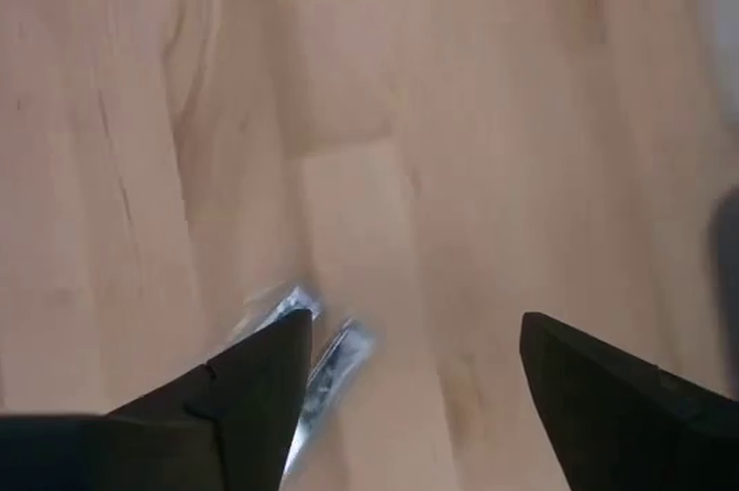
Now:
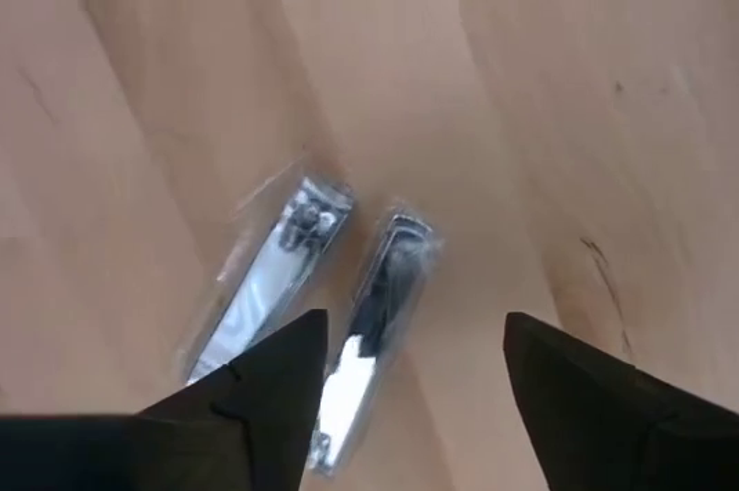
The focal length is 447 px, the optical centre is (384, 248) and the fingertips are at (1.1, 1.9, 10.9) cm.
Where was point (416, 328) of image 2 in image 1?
[351, 401]
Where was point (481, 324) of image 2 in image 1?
[395, 403]
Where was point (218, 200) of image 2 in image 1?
[231, 294]
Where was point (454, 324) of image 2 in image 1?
[377, 400]
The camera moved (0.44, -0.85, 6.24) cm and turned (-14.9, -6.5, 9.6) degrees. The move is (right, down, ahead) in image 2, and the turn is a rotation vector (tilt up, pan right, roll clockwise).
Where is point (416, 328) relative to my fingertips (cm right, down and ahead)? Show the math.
Match in image 1: (351, 401)
Lens distortion: small
Without the rotation = (351, 401) rotated by (14.9, 6.5, -9.6) degrees = (417, 279)
Parallax in y = 279 − 328 = -49 px
Pixels from centre = 279 − 248 = 31 px
Depth = (focal length × move down − pixels from centre × move ahead) / parallax = (447 × (-0.85) − 31 × 6.24) / (-49) = (-379.95 − 193.44) / (-49) = -573.39 / (-49) = 11.7 cm
Right of the camera = (x − centre x) × depth / focal length = (416 − 384) × 11.7 / 447 = 0.8 cm
Down from the camera = (y − centre y) × depth / focal length = (328 − 248) × 11.7 / 447 = 2.1 cm
From the fingertips = (right, down, depth) − fingertips = (0.8, 2.1, 11.7) − (1.1, 1.9, 10.9) = (-0.3, 0.2, 0.8) cm
Between the fingers? maybe
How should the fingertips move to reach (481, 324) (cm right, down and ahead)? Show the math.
Match in image 1: (395, 403)
Lens distortion: small
Without the rotation = (395, 403) rotated by (14.9, 6.5, -9.6) degrees = (460, 275)
Parallax in y = 275 − 324 = -49 px
Pixels from centre = 275 − 248 = 27 px
Depth = (focal length × move down − pixels from centre × move ahead) / parallax = (447 × (-0.85) − 27 × 6.24) / (-49) = (-379.95 − 168.48) / (-49) = -548.43 / (-49) = 11.2 cm
Right of the camera = (x − centre x) × depth / focal length = (481 − 384) × 11.2 / 447 = 2.4 cm
Down from the camera = (y − centre y) × depth / focal length = (324 − 248) × 11.2 / 447 = 1.9 cm
From the fingertips = (right, down, depth) − fingertips = (2.4, 1.9, 11.2) − (1.1, 1.9, 10.9) = (1.3, 0.0, 0.3) cm
Between the fingers? yes
